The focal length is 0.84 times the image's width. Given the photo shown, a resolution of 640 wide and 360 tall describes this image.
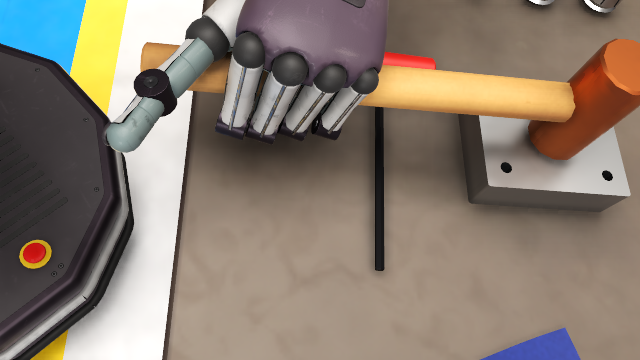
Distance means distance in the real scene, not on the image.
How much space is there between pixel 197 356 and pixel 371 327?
10.1 cm

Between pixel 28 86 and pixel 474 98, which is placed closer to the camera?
pixel 474 98

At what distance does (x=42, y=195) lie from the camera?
906 mm

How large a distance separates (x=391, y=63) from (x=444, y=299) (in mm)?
165

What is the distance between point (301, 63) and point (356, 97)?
1.53 inches

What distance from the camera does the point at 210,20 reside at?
0.887 feet

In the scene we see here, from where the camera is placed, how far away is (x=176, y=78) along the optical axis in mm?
258

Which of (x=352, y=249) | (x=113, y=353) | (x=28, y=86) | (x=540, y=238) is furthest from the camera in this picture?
(x=113, y=353)

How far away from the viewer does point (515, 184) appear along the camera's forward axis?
0.34 m

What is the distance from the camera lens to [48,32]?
4.348ft

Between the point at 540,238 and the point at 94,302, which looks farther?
the point at 94,302

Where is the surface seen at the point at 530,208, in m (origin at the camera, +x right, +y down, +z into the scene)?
(0.145, 0.020, 0.374)

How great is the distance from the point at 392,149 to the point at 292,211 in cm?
8.5

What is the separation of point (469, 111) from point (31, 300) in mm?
783

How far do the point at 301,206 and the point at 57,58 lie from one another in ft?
3.87

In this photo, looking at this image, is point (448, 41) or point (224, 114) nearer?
point (224, 114)

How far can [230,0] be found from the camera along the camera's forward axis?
0.885 feet

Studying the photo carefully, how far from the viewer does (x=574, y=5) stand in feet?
1.52

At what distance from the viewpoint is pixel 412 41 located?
0.42 m

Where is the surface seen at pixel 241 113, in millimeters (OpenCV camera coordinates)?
(-42, -35, 288)

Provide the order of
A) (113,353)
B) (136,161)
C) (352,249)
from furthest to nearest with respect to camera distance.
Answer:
1. (136,161)
2. (113,353)
3. (352,249)

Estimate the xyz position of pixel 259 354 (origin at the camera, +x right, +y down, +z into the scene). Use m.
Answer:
(-0.034, 0.098, 0.305)

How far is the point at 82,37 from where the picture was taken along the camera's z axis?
52.59 inches
